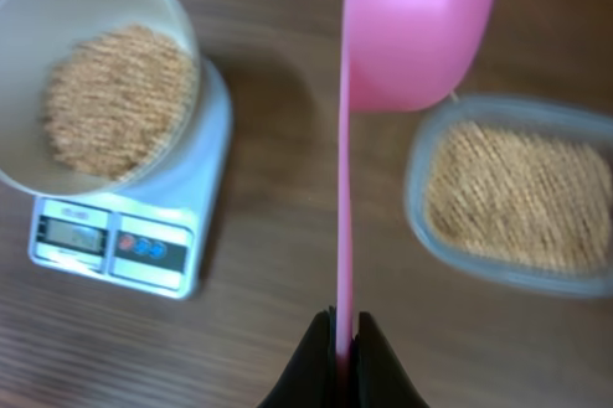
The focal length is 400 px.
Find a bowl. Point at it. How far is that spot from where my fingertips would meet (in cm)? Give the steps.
Where the fingertips would meet: at (344, 331), depth ~ 9.5 cm
Bowl: at (521, 115), depth ~ 27.7 cm
Forward = object depth - fingertip depth = 27.7 - 9.5 = 18.2 cm
Right of the fingertips ~ 12.2 cm
Down from the fingertips ~ -8.2 cm
Total distance = sqrt(forward**2 + right**2 + down**2) = sqrt(18.2**2 + 12.2**2 + (-8.2)**2) = 23.4 cm
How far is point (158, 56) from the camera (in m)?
0.318
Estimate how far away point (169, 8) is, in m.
0.271
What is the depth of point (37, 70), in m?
0.315
